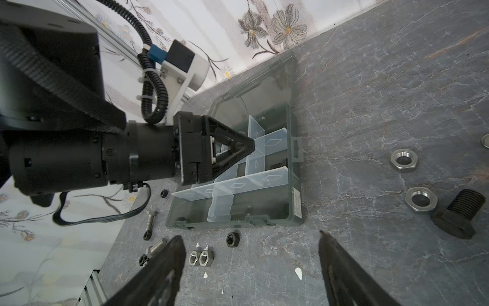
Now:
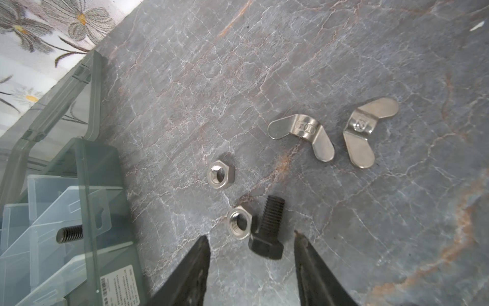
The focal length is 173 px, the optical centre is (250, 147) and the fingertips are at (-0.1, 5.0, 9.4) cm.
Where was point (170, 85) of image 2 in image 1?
[358, 86]
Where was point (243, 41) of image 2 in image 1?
[457, 66]
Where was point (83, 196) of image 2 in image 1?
[289, 136]
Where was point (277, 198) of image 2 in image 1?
[479, 194]
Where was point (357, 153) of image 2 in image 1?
out of view
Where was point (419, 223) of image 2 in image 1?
out of view
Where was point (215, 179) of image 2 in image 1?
[397, 161]
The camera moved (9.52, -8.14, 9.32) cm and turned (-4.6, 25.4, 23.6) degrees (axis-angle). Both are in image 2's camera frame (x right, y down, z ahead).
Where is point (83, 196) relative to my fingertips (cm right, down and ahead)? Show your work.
In image 1: (289, 136)
Lens distortion: small
With the camera's turn undone = (289, 136) rotated by (4.6, -25.4, -23.6) degrees = (202, 123)
Parallax in x = 202 − 83 = 119 px
Pixels from centre = 202 − 250 = -48 px
Depth = (focal length × move right − pixels from centre × move ahead) / parallax = (173 × 9.52 − (-48) × 9.32) / 119 = (1646.96 − (-447.36)) / 119 = 2094.32 / 119 = 17.6 cm
Right of the camera ≈ -17.2 cm
Down from the camera ≈ 4.7 cm
Offset = (right, down, depth) − fingertips = (-17.2, 4.7, 17.6) − (-0.1, 5.0, 9.4) = (-17.1, -0.3, 8.2) cm
Between the fingers? no
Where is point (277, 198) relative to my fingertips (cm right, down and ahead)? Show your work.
In image 1: (479, 194)
Lens distortion: small
With the camera's turn undone = (479, 194) rotated by (4.6, -25.4, -23.6) degrees = (339, 115)
Parallax in y = 115 − 198 = -83 px
Pixels from centre = 115 − 147 = -32 px
Depth = (focal length × move down − pixels from centre × move ahead) / parallax = (173 × (-8.14) − (-32) × 9.32) / (-83) = (-1408.22 − (-298.24)) / (-83) = -1109.98 / (-83) = 13.4 cm
Right of the camera ≈ 2.1 cm
Down from the camera ≈ 3.7 cm
Offset = (right, down, depth) − fingertips = (2.1, 3.7, 13.4) − (-0.1, 5.0, 9.4) = (2.2, -1.3, 4.0) cm
Between the fingers? no
